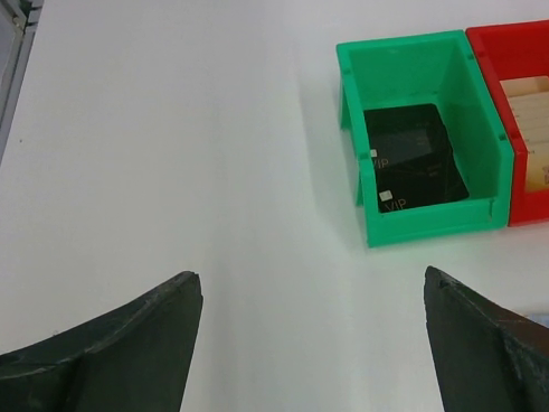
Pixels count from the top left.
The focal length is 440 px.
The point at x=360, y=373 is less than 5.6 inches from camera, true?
no
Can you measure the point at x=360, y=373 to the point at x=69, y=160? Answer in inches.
Just about 14.1 inches.
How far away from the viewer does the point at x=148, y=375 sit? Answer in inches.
Its depth is about 4.0 inches.
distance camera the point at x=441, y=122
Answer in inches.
It's 17.0 inches away.
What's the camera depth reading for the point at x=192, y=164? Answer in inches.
17.7 inches, roughly.
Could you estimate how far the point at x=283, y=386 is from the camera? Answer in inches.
Maybe 13.3 inches.
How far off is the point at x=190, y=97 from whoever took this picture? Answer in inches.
It's about 19.4 inches away.
